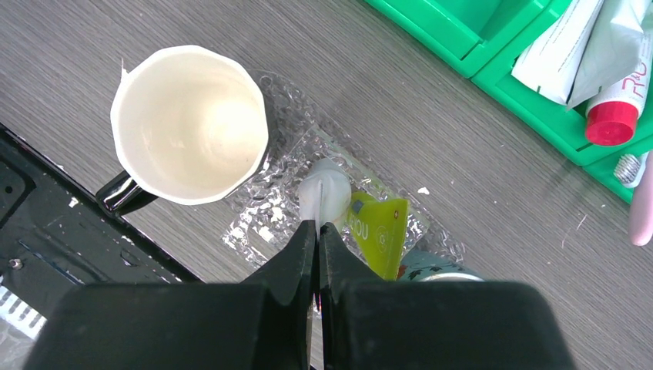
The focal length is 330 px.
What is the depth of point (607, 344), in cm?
31.9
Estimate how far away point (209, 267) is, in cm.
30.1
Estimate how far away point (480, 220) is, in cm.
30.5
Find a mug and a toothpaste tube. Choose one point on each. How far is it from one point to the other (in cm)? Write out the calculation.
Mug: pixel (200, 121), depth ≈ 25.9 cm
Toothpaste tube: pixel (615, 108), depth ≈ 23.0 cm
Gap in the image plane ≈ 29.9 cm
Depth gap = 25.9 - 23.0 = 2.9 cm
Straight-line distance = √(gap in the image plane² + depth gap²) = √(29.9² + 2.9²) = 30.0 cm
